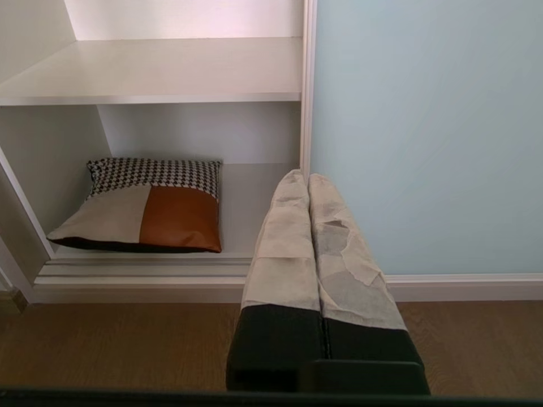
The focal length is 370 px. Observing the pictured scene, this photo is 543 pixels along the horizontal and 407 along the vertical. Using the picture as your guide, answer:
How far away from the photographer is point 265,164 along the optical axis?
52.30 inches

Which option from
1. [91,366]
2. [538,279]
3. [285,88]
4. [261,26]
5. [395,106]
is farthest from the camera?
[261,26]

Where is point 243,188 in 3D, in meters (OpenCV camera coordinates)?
(-0.092, -0.052, 1.216)

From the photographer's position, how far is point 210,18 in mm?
1063

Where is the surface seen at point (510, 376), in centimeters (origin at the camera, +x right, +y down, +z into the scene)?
(53.1, 38.4, 80.8)

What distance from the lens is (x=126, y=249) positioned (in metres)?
0.954

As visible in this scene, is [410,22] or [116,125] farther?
[116,125]

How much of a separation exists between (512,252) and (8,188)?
4.044ft

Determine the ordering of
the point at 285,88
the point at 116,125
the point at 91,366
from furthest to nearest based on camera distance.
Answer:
the point at 116,125, the point at 91,366, the point at 285,88

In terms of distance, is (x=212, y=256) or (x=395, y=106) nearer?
(x=395, y=106)

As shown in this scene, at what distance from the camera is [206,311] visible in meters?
0.948

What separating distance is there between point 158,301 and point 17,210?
0.410 meters

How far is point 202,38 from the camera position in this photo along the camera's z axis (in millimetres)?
1093

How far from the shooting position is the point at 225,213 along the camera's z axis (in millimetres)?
1116

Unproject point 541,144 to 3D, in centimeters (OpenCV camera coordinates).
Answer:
(53.4, -11.7, 71.9)

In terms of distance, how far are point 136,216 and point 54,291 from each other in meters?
0.290

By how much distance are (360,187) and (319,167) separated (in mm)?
106

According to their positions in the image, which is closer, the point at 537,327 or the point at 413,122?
the point at 413,122

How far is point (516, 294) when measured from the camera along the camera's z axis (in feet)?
3.114

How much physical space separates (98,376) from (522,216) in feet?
3.362

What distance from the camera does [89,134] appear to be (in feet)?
3.878

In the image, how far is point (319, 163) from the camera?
2.411ft

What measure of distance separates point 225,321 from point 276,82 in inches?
23.03
